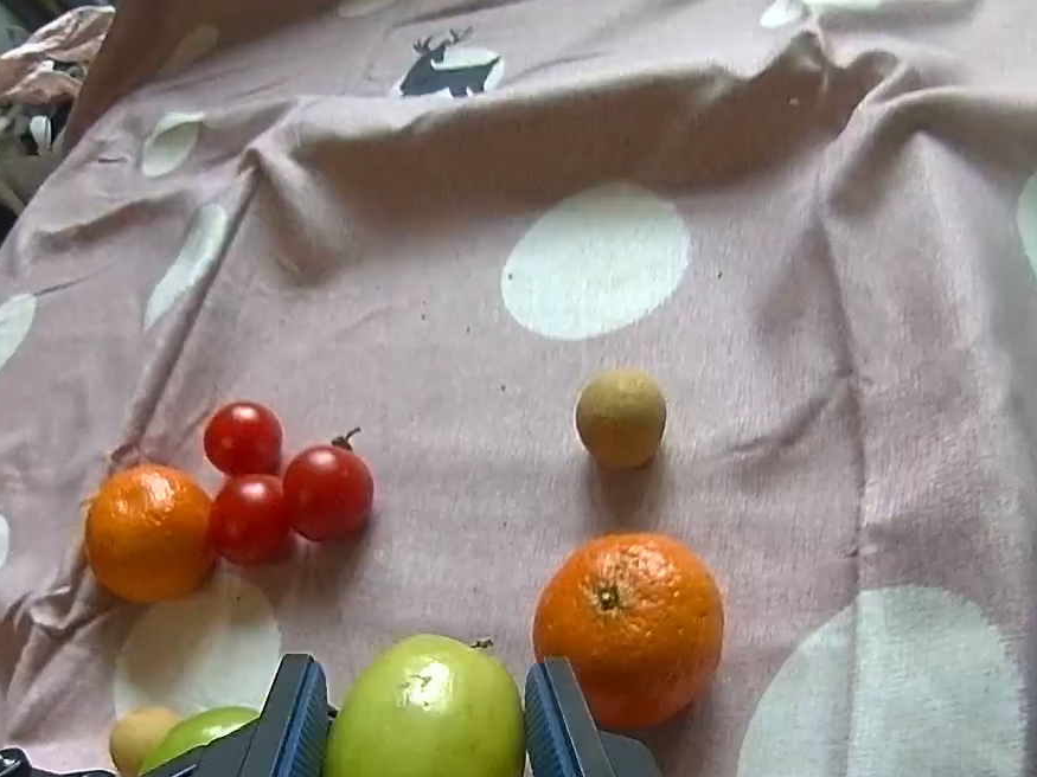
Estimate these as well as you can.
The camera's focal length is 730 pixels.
Which direction word would guide someone correctly about where the green apple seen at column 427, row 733 is relative to the tomato seen at column 242, row 434, right or left?
Right.
Is `depth(the yellow-green round fruit seen at column 623, row 408) - depth(the green apple)` positive or negative?
Positive.
Suppose scene points in front of the lens get negative z values. Which object's z is the maximum of the two, the yellow-green round fruit seen at column 623, row 408 or the green apple?
The green apple.
If detections are sorted by top-left-origin y in ascending order, which comes first, the yellow-green round fruit seen at column 623, row 408 or the green apple?
The yellow-green round fruit.
Would nudging the green apple leftward in the camera's view give it more room from the yellow-green round fruit seen at column 623, row 408?
Yes.
Which side of the yellow-green round fruit seen at column 623, row 408, right or left in the image, would need padding to protect it from a sideways knock against the tomato seen at column 242, row 434?
Left.
